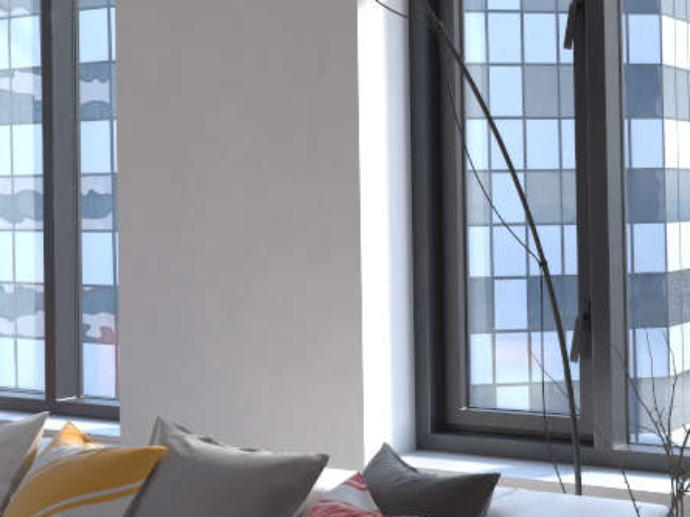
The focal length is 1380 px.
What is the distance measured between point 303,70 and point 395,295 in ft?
2.61

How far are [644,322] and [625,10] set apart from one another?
3.22 ft

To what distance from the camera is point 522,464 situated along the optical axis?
4.39 m

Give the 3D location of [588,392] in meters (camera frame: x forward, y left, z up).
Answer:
(4.44, -0.76, -0.42)

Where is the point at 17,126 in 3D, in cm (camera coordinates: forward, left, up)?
(574, 138, 56)

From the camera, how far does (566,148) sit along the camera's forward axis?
4.50 metres

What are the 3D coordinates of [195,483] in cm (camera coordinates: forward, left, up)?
(335, 36, -54)

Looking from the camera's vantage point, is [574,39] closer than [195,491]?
No

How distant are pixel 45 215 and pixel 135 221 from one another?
0.83m

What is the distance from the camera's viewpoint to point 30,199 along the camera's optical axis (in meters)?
5.72

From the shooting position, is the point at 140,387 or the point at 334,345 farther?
the point at 140,387

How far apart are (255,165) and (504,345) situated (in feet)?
3.34

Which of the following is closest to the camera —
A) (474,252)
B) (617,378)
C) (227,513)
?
(227,513)

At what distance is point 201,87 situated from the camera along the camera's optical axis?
4661 millimetres

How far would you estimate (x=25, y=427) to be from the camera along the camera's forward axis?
374cm

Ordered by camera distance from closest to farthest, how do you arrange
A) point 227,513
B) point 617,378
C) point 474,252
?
point 227,513, point 617,378, point 474,252

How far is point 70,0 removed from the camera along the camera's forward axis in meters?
5.55

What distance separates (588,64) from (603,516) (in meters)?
1.71

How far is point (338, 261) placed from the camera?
4406mm

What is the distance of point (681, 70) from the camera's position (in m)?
4.30

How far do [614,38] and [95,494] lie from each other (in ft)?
7.06

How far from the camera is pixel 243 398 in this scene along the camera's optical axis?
462 cm
